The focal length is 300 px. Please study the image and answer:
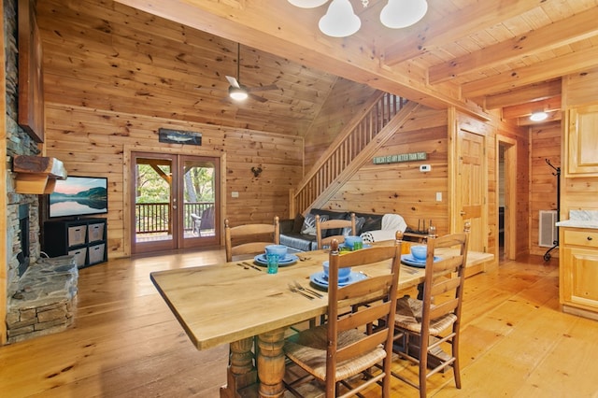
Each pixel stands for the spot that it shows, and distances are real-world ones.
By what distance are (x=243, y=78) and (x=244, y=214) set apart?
117 inches

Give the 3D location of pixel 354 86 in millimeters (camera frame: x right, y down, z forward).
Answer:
(1186, -2402, 6457)

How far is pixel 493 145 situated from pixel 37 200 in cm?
704

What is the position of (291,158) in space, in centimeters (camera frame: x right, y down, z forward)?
(-21, -105, 782)

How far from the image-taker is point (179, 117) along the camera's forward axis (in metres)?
6.21

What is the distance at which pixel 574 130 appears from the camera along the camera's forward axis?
3.24m

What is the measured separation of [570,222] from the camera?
309cm

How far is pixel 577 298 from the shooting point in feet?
9.87

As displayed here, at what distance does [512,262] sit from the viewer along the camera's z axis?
5.32 m

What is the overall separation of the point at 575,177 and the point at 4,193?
5475 millimetres

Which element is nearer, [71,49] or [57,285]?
[57,285]

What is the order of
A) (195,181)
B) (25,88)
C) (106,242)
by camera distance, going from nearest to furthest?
(25,88) < (106,242) < (195,181)

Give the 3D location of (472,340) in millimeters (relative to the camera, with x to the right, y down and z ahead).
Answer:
(1448, 1183, 2529)

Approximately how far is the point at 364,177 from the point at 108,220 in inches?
186

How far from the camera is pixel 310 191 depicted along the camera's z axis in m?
6.73

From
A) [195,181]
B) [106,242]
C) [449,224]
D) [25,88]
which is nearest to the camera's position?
[25,88]

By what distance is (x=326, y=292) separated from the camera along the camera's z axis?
145cm

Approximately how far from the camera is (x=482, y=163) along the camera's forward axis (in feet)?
15.5

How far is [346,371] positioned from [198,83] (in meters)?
5.63

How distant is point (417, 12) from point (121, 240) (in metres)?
5.94

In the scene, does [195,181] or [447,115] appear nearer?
[447,115]

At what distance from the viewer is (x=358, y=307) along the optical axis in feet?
7.55

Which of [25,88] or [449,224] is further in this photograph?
[449,224]
